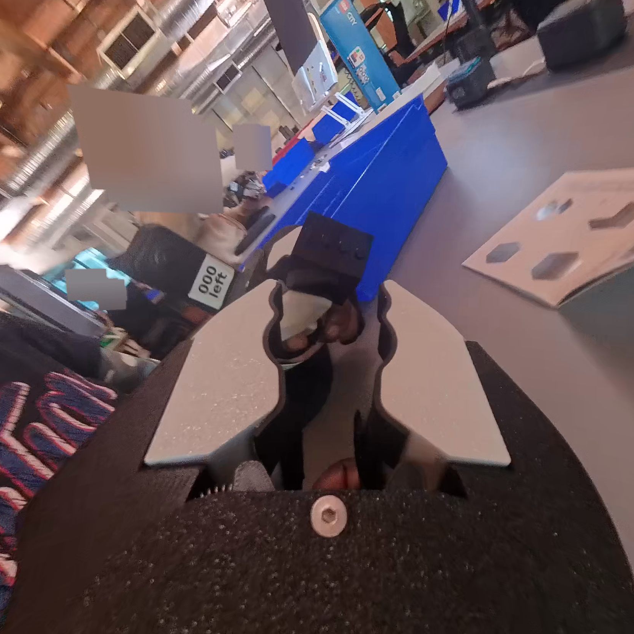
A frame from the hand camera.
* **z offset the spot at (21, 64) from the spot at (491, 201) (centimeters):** 318.7
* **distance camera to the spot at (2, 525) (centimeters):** 17.1
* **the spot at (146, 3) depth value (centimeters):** 349.0
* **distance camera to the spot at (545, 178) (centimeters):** 27.0
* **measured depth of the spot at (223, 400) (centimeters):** 7.6
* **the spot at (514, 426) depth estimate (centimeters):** 6.8
